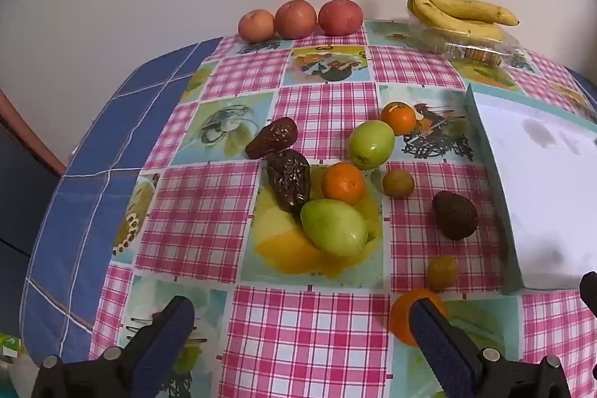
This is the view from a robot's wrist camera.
depth order the green fruit at pixel (331, 223) vs the wrinkled dark date at pixel (279, 135) - farther	wrinkled dark date
3D distance between the green fruit at pixel (331, 223) and the tangerine at pixel (342, 182) (cm)	3.8
the green fruit at pixel (331, 223) grasp width (cm)	3.7
